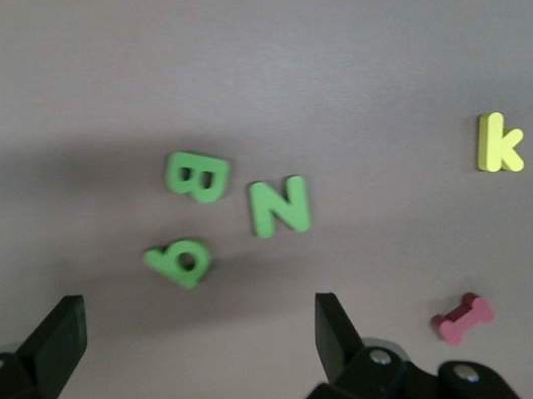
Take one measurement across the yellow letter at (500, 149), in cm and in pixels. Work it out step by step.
Physical size: about 3.3 cm
Opposite edges: (500, 112), (500, 170)
Size in pixels = 170 - 112 = 58 px
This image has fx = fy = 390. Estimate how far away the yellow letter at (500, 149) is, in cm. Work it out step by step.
Distance = focal length * physical size / size in pixels = 390 * 3.3 / 58 = 22.2 cm
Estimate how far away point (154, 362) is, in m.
0.226
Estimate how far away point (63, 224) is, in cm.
21.6
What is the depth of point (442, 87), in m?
0.222
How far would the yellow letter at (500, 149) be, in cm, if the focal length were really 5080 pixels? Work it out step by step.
Distance = focal length * physical size / size in pixels = 5080 * 3.3 / 58 = 289.0 cm
